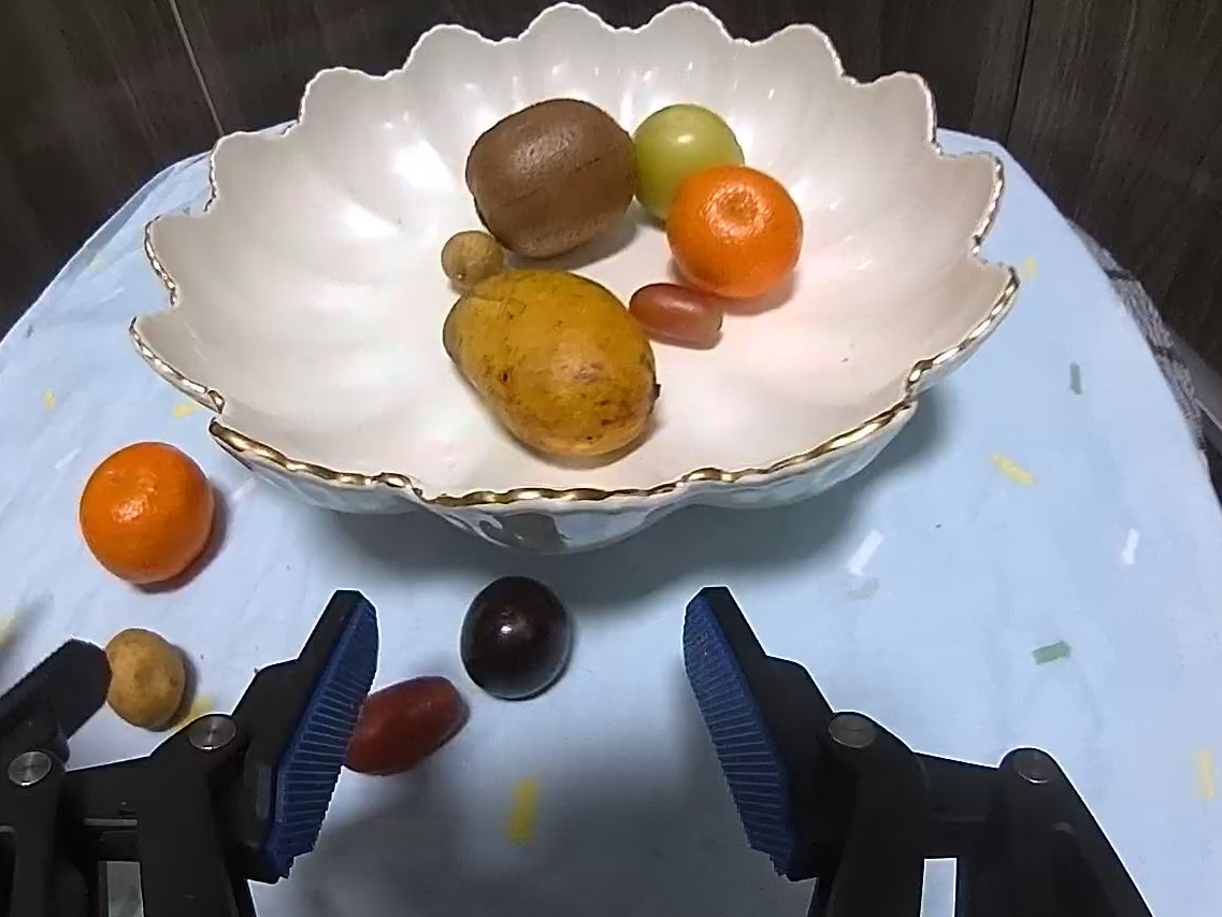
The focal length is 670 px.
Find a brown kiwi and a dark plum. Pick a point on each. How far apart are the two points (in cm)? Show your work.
Brown kiwi: at (551, 174), depth ≈ 21.6 cm
Dark plum: at (516, 635), depth ≈ 14.4 cm
Offset in the image plane ≈ 13.4 cm
Depth offset = 21.6 − 14.4 = 7.2 cm
Straight-line distance = √(offset in the image plane² + depth offset²) = √(13.4² + 7.2²) = 15.2 cm
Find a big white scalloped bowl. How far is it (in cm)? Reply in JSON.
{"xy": [306, 286], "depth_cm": 24.6}
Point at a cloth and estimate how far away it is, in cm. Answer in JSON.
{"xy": [551, 902], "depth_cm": 12.0}
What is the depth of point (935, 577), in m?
0.153
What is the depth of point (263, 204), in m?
0.246
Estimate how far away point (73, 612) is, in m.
0.182
